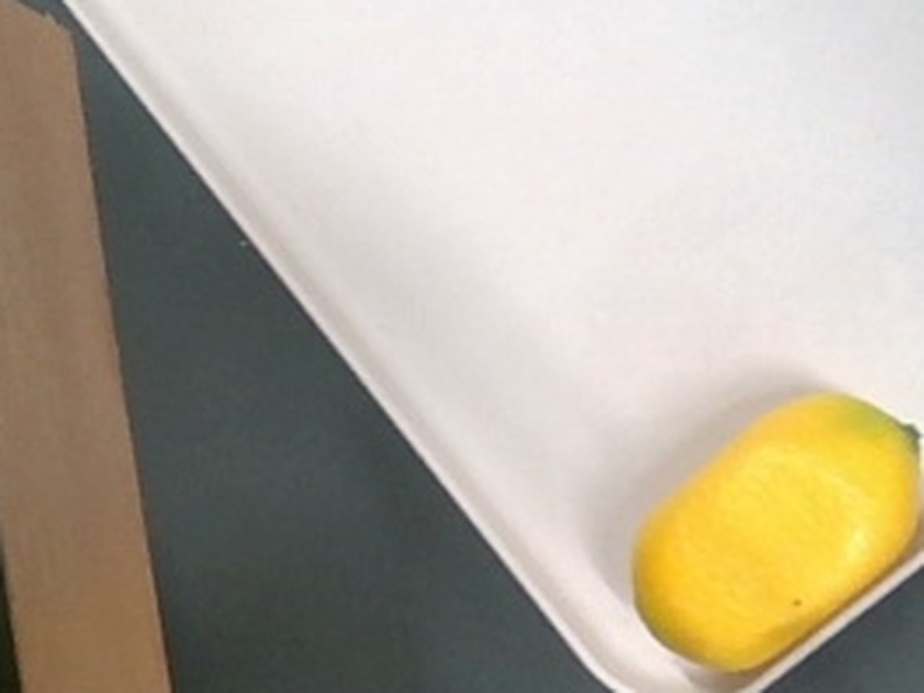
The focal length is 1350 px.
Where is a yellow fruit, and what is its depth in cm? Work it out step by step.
Position in the image: (796, 516)
Endpoints: (659, 634), (903, 425)
Size in the image = √((903 - 659)² + (634 - 425)²) = 321 px
True size ≈ 8.0 cm
Depth = focal length × true size / size in the image = 1350 × 8.0 / 321 = 33.6 cm
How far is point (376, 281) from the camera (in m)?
0.406
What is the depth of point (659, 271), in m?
0.382
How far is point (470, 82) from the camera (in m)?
0.399
